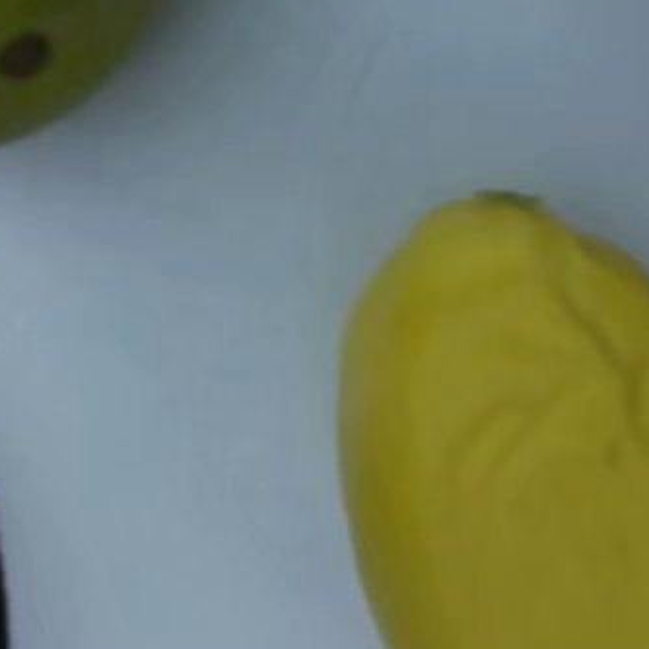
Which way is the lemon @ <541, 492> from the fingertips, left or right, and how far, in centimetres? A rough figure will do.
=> right by 2 cm
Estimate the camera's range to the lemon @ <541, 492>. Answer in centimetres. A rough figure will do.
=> roughly 18 cm
